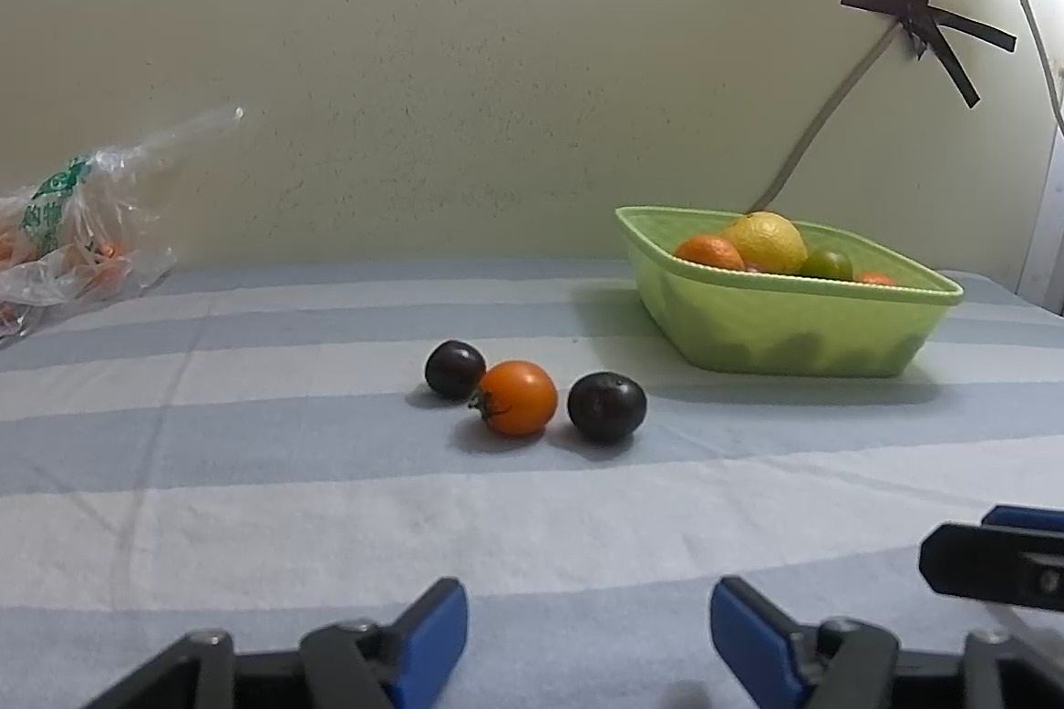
### After img = np.flipud(img), which side of the orange tomato at (515,398) is the green fruit at (823,262) on, right or left?
A. left B. right
B

### If the photo were rotated 180 degrees, would the green fruit at (823,262) be to the right or left of the orange tomato at (515,398)?
A. right B. left
B

### After a top-bottom mirror of this image, would the lemon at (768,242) sit in the right or left half?
A. left B. right
B

